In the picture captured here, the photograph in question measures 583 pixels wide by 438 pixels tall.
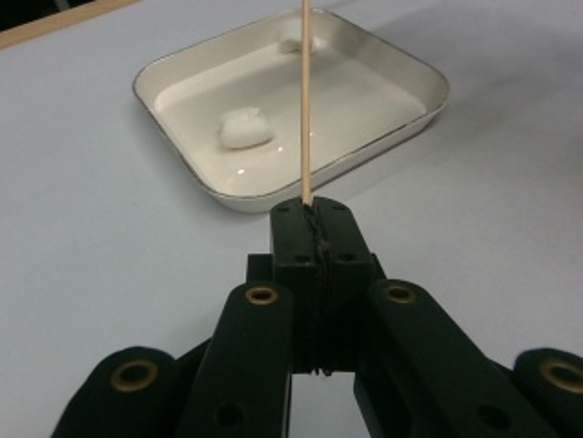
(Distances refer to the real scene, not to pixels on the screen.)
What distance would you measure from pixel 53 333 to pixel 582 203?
0.797 ft

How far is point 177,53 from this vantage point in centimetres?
25.9

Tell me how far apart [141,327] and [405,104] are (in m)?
0.19

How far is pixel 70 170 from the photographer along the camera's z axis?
22.2 centimetres

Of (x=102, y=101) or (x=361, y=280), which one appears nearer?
(x=361, y=280)

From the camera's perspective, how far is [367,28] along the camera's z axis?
30.2 centimetres

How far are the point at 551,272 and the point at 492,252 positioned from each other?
0.074 ft

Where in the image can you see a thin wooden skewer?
(305, 101)

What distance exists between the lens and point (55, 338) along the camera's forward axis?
0.520 feet

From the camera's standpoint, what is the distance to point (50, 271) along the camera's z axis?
0.18m

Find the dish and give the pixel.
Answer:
[421,108]

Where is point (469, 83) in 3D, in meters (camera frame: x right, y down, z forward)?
(0.110, -0.085, 0.252)

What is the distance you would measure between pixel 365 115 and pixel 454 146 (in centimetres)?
5.2

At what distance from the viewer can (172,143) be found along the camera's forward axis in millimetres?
203

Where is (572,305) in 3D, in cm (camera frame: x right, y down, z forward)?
(10.9, 3.4, 15.9)

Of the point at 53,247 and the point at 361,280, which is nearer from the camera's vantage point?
the point at 361,280

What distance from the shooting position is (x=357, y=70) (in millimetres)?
264

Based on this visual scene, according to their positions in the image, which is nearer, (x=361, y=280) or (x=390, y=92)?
(x=361, y=280)

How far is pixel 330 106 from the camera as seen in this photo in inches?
9.52
